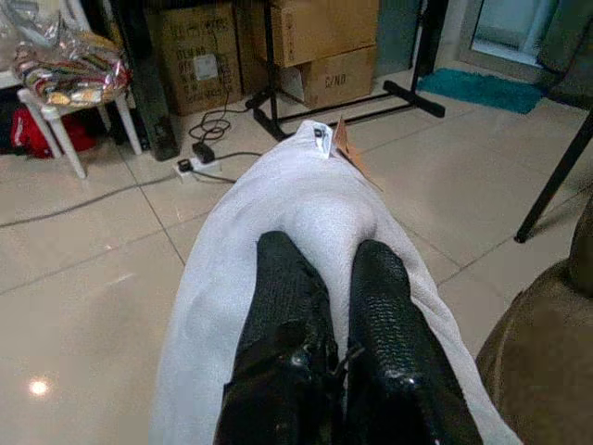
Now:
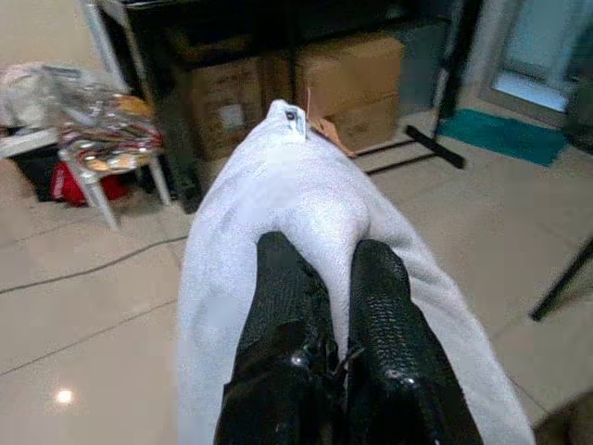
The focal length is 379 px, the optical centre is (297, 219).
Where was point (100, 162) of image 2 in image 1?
[61, 95]
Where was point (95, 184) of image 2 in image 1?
[56, 121]
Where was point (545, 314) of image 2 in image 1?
[530, 237]
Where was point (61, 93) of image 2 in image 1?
[16, 16]
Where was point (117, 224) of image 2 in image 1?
[84, 172]
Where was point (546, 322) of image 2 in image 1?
[530, 243]
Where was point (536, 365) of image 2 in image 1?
[522, 282]
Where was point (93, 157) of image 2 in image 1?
[52, 88]
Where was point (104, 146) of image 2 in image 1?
[65, 78]
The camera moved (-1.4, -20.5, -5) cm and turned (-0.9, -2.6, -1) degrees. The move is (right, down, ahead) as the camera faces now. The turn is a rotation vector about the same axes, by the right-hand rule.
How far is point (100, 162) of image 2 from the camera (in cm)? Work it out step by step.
In image 1: (61, 95)
Lens distortion: small
Corrected for the turn = (61, 95) rotated by (0.9, 2.6, 1) degrees = (85, 88)
Shift in y = 88 - 162 = -74 px
Pixels from centre = 88 - 219 = -131 px
Depth = (focal length * move down - pixels from centre * move ahead) / shift = (379 * (-20.5) - (-131) * (-5)) / (-74) = (-7769.5 - 655) / (-74) = -8424.5 / (-74) = 113.8 cm
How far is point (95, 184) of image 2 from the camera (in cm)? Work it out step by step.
In image 1: (56, 121)
Lens distortion: small
Corrected for the turn = (56, 121) rotated by (0.9, 2.6, 1) degrees = (80, 113)
Shift in y = 113 - 184 = -71 px
Pixels from centre = 113 - 219 = -106 px
Depth = (focal length * move down - pixels from centre * move ahead) / shift = (379 * (-20.5) - (-106) * (-5)) / (-71) = (-7769.5 - 530) / (-71) = -8299.5 / (-71) = 116.9 cm
